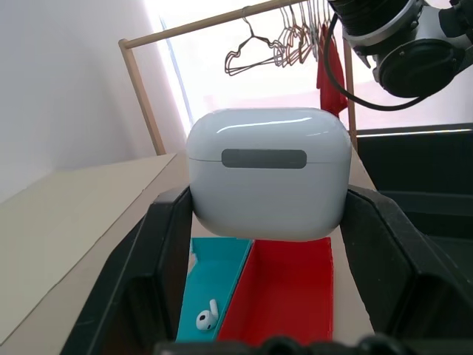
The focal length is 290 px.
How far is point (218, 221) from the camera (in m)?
0.098
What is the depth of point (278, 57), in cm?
110.2
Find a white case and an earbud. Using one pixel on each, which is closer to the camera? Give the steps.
White case: pixel (256, 188), depth ≈ 8.9 cm
Earbud: pixel (205, 322), depth ≈ 24.1 cm
Compare the depths: 8.9 < 24.1
Closer to the camera: white case
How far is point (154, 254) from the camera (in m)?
0.064
